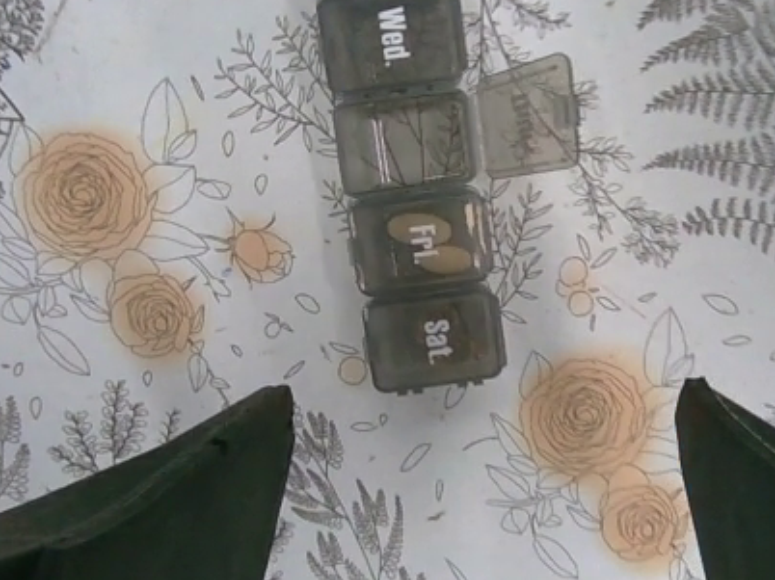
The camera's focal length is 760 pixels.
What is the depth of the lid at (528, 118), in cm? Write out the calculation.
Physical span ≈ 2.7 cm
Edges: (521, 65), (536, 171)
Span in pixels = sqrt((536 - 521)^2 + (171 - 65)^2) = 107 px
Depth = focal length * physical span / span in pixels = 760 * 2.7 / 107 = 19.2 cm
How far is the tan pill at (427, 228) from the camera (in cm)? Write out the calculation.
Physical span ≈ 1.7 cm
Edges: (388, 228), (450, 228)
Span in pixels = 450 - 388 = 62 px
Depth = focal length * physical span / span in pixels = 760 * 1.7 / 62 = 20.8 cm
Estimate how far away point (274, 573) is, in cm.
24.9
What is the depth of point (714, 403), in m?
0.131
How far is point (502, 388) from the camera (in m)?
0.245
